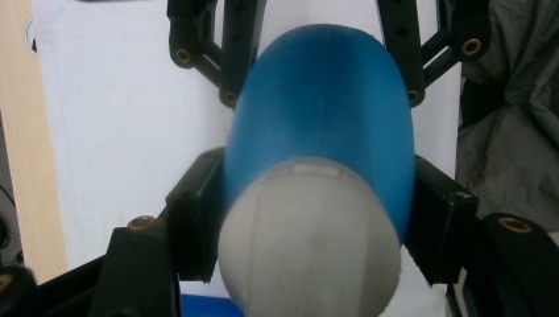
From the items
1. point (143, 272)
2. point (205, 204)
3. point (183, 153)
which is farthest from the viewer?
point (183, 153)

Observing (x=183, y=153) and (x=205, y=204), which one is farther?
(x=183, y=153)

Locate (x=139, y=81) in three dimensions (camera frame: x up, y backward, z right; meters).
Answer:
(0.094, -0.346, -0.171)

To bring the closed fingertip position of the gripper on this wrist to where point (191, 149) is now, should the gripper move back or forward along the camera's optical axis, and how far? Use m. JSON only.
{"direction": "forward", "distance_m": 0.236}

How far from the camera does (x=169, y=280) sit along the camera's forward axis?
65mm

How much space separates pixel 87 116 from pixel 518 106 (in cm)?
59.2

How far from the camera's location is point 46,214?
1.350 ft

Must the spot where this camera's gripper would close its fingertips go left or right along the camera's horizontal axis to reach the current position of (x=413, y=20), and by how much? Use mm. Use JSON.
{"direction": "right", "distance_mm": 24}

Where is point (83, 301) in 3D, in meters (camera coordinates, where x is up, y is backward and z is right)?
(-0.038, -0.076, -0.053)

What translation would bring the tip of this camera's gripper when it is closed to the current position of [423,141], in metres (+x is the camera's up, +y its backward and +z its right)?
(0.026, -0.201, 0.149)

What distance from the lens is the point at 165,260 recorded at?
0.229ft

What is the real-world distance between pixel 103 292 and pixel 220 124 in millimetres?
290

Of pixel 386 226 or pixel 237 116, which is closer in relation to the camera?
pixel 386 226

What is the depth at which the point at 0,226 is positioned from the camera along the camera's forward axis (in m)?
1.183

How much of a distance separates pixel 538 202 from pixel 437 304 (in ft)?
0.668

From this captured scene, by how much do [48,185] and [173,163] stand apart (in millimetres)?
206

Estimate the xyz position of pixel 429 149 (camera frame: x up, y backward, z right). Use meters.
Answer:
(0.010, -0.314, 0.165)

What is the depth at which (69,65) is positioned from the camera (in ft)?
1.166

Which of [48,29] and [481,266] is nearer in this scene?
[481,266]

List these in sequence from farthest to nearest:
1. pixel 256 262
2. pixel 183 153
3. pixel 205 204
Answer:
pixel 183 153 → pixel 205 204 → pixel 256 262

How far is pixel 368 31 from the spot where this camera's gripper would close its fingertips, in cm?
25.5

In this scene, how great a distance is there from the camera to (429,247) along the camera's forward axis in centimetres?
9.3

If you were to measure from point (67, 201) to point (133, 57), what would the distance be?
21.4cm

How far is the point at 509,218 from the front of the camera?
8.3 cm

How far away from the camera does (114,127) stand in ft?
1.178

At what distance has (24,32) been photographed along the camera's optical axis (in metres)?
0.376

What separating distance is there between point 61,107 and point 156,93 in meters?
0.133
